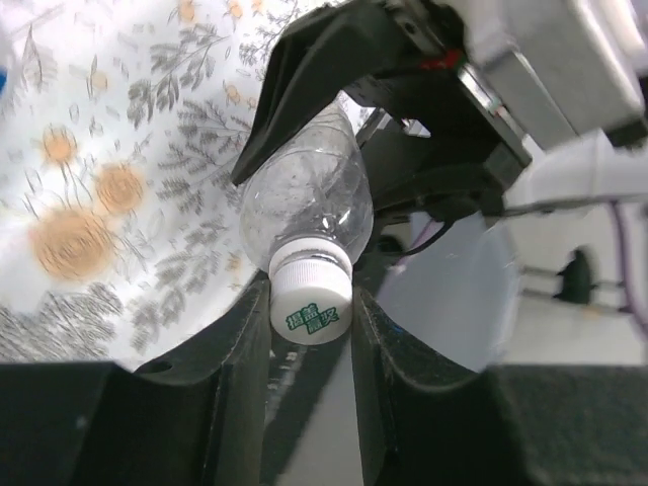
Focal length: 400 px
Should the robot plan a narrower path for the bottle at pixel (x=307, y=208) than for the white cap at pixel (x=311, y=294)?

No

Sorting by position in the frame with the lowest in the image listed first, which of the bottle at pixel (x=307, y=208) or the white cap at pixel (x=311, y=294) comes first?

The white cap

Suppose you set the white cap at pixel (x=311, y=294) and the bottle at pixel (x=307, y=208) one over the other. Which one could fully conceal the other beneath it, the bottle at pixel (x=307, y=208) or the white cap at pixel (x=311, y=294)?

The bottle

